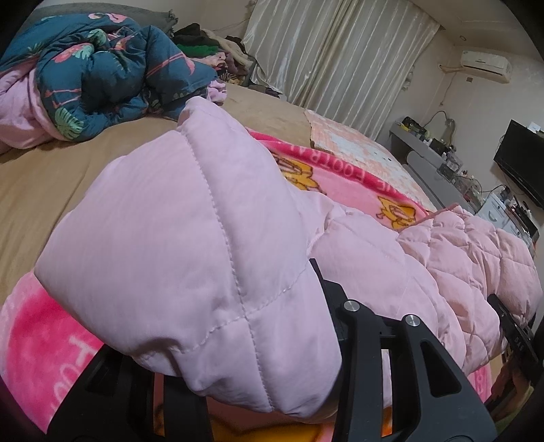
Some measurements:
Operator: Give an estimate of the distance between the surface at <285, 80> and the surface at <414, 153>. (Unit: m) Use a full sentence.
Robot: In the real scene, the surface at <285, 80> and the surface at <414, 153> are separated by 1.788 meters, point to point.
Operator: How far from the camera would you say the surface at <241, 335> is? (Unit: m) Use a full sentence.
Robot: Measured from the camera, the surface at <241, 335> is 0.053 meters away.
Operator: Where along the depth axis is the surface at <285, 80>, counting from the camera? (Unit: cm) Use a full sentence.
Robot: In camera coordinates, the surface at <285, 80> has a depth of 221.8 centimeters.
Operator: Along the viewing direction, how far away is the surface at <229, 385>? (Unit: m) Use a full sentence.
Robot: In camera coordinates, the surface at <229, 385> has a depth of 0.050 meters.
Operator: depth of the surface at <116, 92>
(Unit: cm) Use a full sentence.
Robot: Measured from the camera, the surface at <116, 92> is 41.7 centimeters away.
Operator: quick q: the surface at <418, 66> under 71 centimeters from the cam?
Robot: no
